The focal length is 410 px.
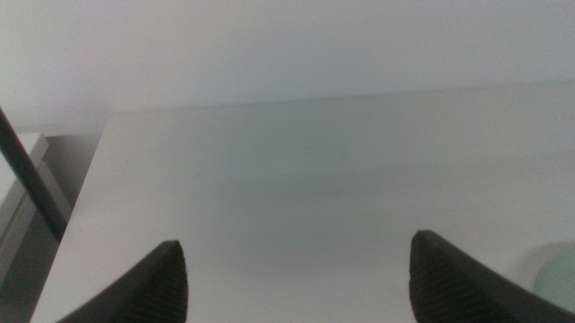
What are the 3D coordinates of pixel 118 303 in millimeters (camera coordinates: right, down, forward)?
(-34, 29, 83)

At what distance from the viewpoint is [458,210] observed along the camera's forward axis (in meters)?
0.471

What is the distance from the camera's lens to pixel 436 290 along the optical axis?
0.101m

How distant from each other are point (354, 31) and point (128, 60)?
32.3 centimetres

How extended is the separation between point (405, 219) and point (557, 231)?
0.544ft

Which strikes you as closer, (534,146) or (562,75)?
(534,146)

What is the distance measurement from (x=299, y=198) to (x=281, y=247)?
7.4cm

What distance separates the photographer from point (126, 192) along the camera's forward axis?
505 millimetres

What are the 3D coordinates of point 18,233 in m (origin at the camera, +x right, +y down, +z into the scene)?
(-0.346, 0.093, 0.527)

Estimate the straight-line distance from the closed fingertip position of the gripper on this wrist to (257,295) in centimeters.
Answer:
29.2

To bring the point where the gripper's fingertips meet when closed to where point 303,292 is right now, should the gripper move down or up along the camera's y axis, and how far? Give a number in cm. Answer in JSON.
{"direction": "down", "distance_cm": 9.6}

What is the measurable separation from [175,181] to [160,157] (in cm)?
5.9

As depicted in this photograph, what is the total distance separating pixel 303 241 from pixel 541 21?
1.609 feet

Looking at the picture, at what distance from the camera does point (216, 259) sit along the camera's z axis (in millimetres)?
425

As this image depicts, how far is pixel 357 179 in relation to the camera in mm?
511

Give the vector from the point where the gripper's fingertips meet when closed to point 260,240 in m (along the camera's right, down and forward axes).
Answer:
(-0.033, 0.054, 0.324)

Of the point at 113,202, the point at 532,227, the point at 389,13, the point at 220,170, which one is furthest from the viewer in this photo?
the point at 389,13

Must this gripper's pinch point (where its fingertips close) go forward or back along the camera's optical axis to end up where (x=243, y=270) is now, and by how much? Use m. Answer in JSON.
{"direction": "forward", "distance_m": 0.295}

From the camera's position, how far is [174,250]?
110 mm

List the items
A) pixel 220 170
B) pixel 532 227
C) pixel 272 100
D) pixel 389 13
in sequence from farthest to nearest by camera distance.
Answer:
1. pixel 272 100
2. pixel 389 13
3. pixel 220 170
4. pixel 532 227

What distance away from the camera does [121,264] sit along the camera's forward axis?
1.391ft

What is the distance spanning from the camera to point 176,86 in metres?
0.612

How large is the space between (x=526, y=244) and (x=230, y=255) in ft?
1.032

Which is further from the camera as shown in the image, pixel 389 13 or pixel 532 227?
pixel 389 13

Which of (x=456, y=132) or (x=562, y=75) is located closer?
(x=456, y=132)

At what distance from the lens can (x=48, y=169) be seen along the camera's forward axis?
0.636 metres

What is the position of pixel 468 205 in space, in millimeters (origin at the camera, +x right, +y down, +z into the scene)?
(212, 51, 477)
